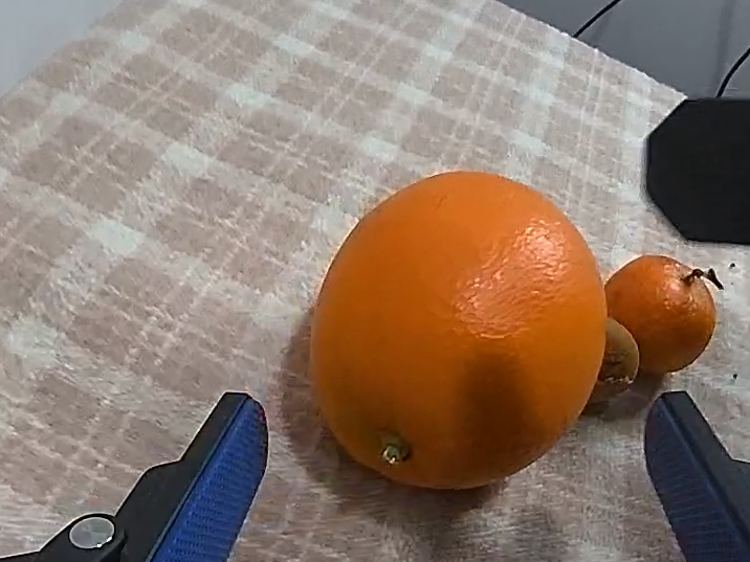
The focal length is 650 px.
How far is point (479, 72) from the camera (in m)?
0.275
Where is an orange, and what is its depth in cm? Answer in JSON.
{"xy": [456, 347], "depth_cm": 11.3}
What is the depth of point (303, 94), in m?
0.225
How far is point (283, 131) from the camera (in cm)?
20.8
